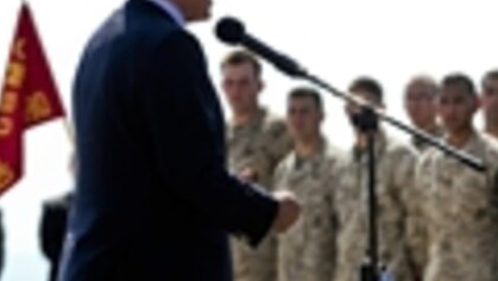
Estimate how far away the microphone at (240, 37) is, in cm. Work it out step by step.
Opposite edges: (215, 23), (306, 70)
True size across the view ≈ 31.0 cm
Size in pixels = √((306 − 215)² + (70 − 23)²) = 102 px
Focal length ≈ 2350 px
Depth = focal length × true size / size in pixels = 2350 × 31.0 / 102 = 714.2 cm
